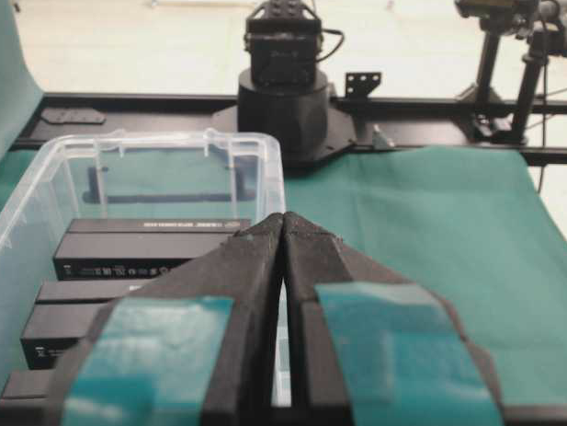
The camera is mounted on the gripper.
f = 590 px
closest to lens, the surface at column 196, row 353 or the surface at column 140, row 183 - The surface at column 196, row 353
how much farther the surface at column 528, row 317 is than the surface at column 208, row 385 - 18.8 in
range to the surface at column 366, row 281 - 4.2 in
the surface at column 333, row 125 distance to camera - 30.2 in
